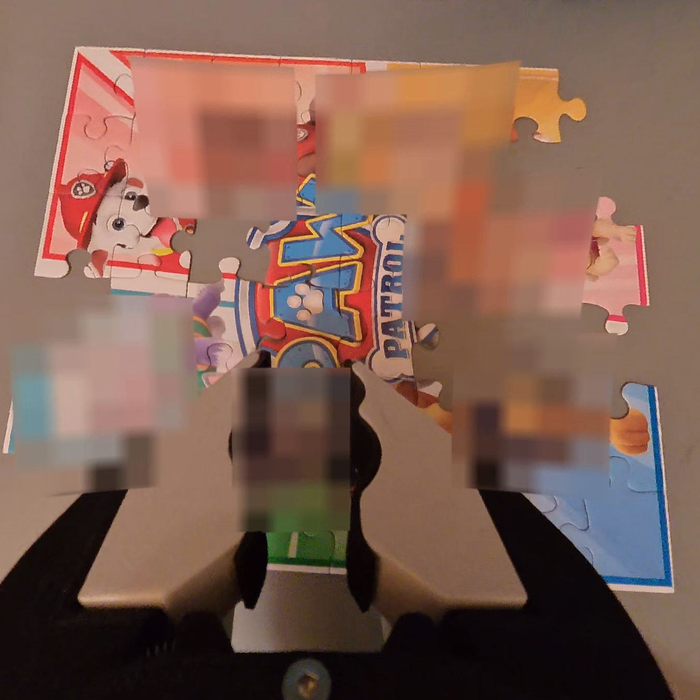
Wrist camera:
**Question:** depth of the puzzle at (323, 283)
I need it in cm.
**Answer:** About 18.5 cm

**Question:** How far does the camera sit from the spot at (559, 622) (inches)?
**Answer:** About 2.3 in

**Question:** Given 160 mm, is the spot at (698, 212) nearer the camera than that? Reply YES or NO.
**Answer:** NO

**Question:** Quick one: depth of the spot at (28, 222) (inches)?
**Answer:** About 7.1 in

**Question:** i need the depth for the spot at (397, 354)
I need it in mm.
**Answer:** About 178 mm

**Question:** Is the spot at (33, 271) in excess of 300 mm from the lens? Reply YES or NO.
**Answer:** NO

